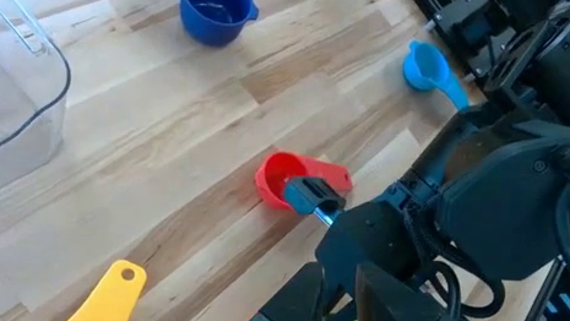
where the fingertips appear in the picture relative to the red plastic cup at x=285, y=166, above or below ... below
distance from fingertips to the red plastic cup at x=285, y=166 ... 0.331 m
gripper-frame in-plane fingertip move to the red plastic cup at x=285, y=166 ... left by 0.036 m, then down by 0.044 m
